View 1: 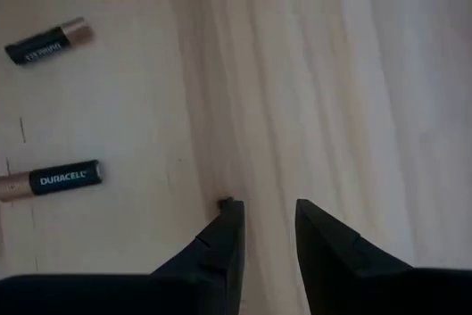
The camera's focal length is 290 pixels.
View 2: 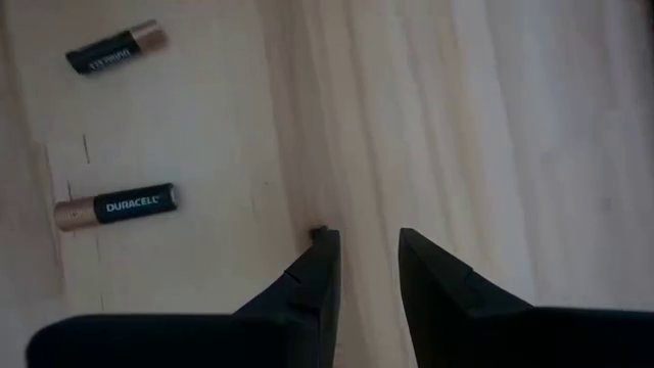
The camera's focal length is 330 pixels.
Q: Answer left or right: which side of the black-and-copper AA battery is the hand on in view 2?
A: right
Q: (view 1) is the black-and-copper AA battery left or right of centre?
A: left
